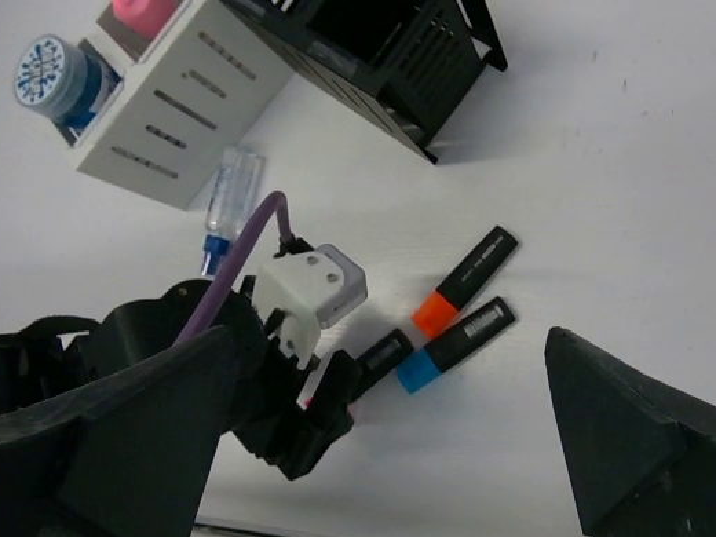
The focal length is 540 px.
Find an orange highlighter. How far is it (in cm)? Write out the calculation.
Pixel: (490, 254)
Endpoints: (422, 330), (508, 233)
Span in pixels = √((508 − 422)² + (330 − 233)²) = 130 px
Actual span ≈ 10.3 cm
Distance = focal length × actual span ÷ span in pixels = 540 × 10.3 ÷ 130 = 42.8 cm
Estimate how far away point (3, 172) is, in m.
0.686
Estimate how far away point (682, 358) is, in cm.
37.8
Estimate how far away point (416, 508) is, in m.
0.426
